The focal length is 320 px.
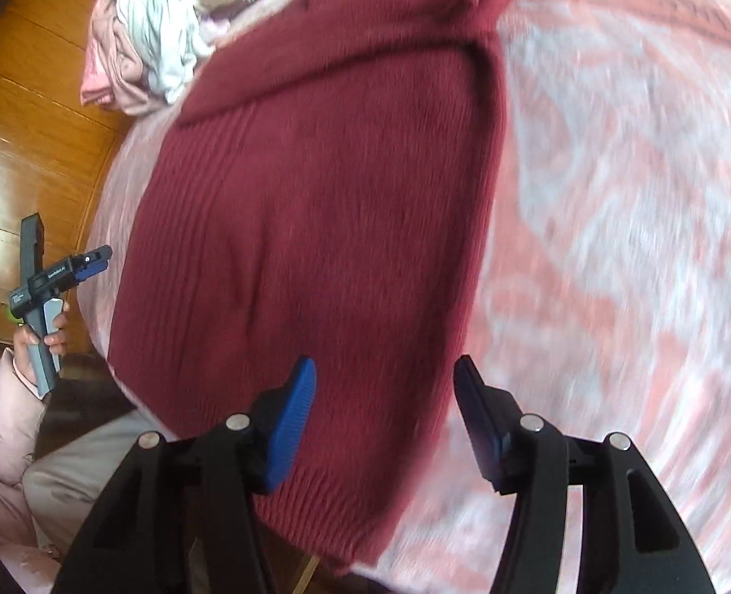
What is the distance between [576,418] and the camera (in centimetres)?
12.8

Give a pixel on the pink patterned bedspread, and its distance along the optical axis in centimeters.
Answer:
(640, 206), 12.2 centimeters

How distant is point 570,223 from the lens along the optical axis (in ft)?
0.467

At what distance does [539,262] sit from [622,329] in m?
0.060

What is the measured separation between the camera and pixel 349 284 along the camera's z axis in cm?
20.0

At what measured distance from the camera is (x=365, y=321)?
191mm

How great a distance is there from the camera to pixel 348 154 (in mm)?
217

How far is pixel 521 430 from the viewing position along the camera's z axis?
0.234 ft

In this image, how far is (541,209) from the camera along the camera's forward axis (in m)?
0.151

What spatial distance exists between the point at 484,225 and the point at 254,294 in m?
0.181

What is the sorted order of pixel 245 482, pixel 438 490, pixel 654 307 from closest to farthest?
pixel 245 482
pixel 654 307
pixel 438 490

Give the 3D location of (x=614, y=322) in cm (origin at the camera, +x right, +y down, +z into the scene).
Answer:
(12.8, 1.5, 12.6)

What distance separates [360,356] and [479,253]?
9.1cm

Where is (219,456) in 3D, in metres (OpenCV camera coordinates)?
(-0.037, 0.040, 0.066)

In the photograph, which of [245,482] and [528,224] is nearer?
[245,482]

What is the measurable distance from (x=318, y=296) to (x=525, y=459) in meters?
0.169

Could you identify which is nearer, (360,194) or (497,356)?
(497,356)

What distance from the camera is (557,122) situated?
0.150 meters
